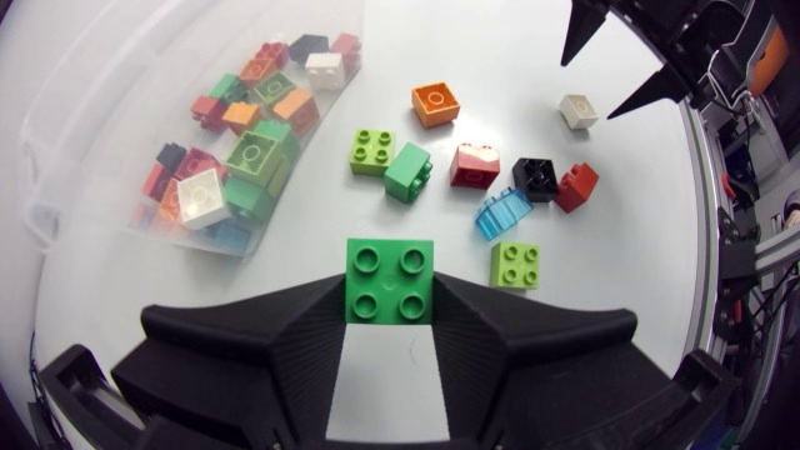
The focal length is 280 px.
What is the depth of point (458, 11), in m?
0.32
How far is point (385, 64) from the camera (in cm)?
27.3
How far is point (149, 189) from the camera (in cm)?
8.7
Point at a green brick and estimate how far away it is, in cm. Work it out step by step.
Position in the image: (390, 281)
Edges: (387, 324), (390, 239)
Apparent span = sqrt((390 - 387)^2 + (324 - 239)^2) = 85 px
Physical span: about 3.0 cm
Depth = focal length * physical span / apparent span = 280 * 3.0 / 85 = 9.9 cm
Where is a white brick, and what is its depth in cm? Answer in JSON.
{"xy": [578, 110], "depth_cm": 22.8}
